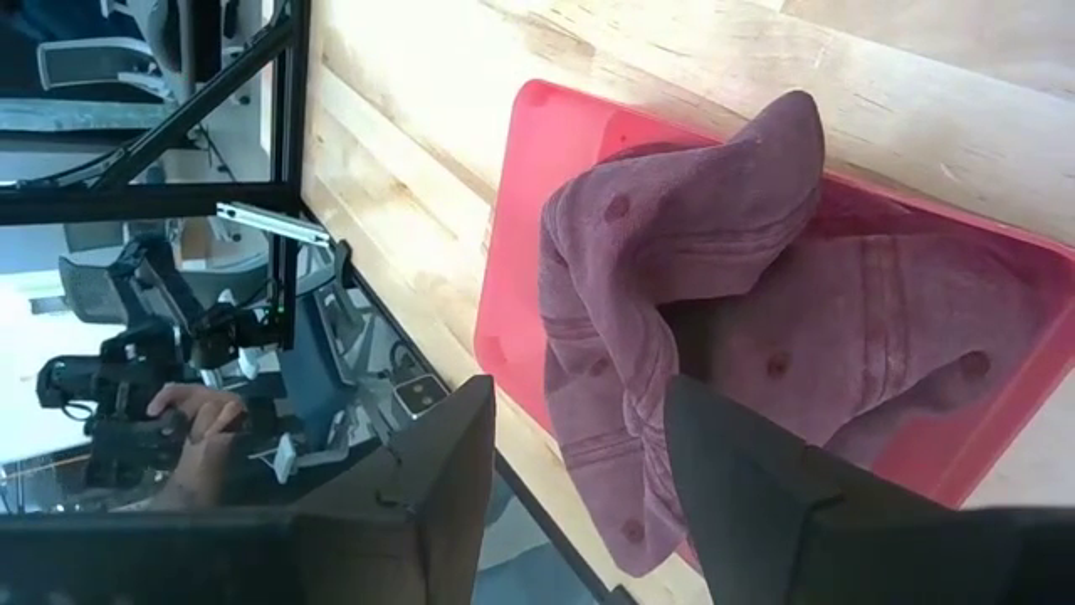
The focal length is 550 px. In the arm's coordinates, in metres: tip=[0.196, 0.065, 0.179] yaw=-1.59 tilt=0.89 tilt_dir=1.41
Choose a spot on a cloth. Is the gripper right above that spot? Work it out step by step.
Cloth: at (849, 311)
Going straight down, the gripper lands at: (820, 314)
Offset right in the image ~ 0.008 m
Offset up in the image ~ 0.002 m
Image right, in the arm's axes = (cos(yaw), sin(yaw)) = (cos(-1.59), sin(-1.59)) = (-0.019, -1.000)
Image up, in the arm's axes = (-sin(yaw), cos(yaw)) = (1.000, -0.019)
Move = offset right * image right + offset up * image up = 0.008 * (-0.019, -1.000) + 0.002 * (1.000, -0.019) = (0.002, -0.008) m
Goal = tip + move = (0.196, 0.065) + (0.002, -0.008) = (0.198, 0.057) m
Length of the move = sqrt(0.002**2 + (-0.008)**2) = 0.008 m
Lined up (within 0.02 m)? 0.008 < 0.02, so yes
